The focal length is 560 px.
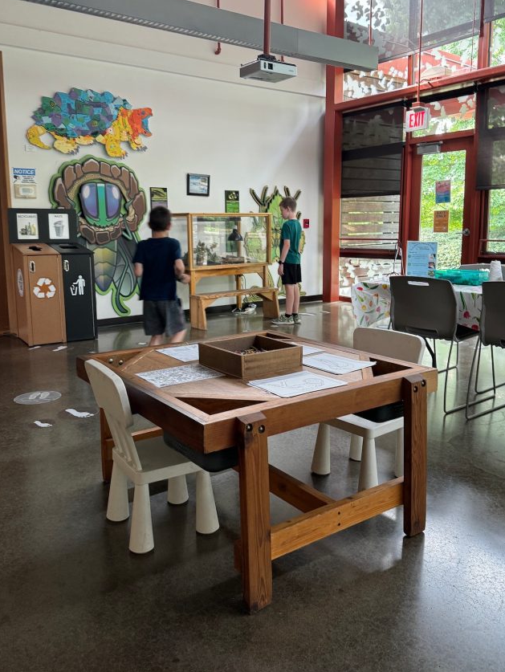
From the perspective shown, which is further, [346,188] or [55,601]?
[346,188]

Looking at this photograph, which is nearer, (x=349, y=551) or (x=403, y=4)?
(x=349, y=551)

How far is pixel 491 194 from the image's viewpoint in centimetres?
711

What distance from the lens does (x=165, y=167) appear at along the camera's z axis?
7.33 m

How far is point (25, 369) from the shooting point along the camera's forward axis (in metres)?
4.99

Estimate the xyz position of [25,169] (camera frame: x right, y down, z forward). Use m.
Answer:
(-2.61, -1.91, 6.26)

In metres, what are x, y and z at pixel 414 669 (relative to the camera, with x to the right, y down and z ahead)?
(0.47, 0.96, 1.69)

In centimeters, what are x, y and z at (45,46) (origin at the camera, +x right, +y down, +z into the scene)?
(-237, -330, 617)

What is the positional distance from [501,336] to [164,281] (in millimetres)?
2409

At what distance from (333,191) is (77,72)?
4.29 m

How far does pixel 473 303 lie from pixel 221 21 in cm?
378

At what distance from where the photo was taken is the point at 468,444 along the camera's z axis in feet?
11.0

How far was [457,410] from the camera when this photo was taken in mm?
3905

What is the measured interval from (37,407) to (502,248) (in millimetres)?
5793

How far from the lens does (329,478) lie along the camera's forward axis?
2926mm

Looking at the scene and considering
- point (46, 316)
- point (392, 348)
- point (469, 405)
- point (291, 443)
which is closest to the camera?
point (392, 348)

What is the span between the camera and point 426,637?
1.81 meters

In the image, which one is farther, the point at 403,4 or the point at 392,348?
the point at 403,4

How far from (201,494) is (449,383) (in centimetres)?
286

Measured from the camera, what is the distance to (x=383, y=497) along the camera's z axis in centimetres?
229

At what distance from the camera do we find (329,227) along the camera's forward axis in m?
9.06

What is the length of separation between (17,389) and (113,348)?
152cm

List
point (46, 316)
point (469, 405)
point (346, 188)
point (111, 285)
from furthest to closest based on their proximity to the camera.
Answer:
point (346, 188), point (111, 285), point (46, 316), point (469, 405)
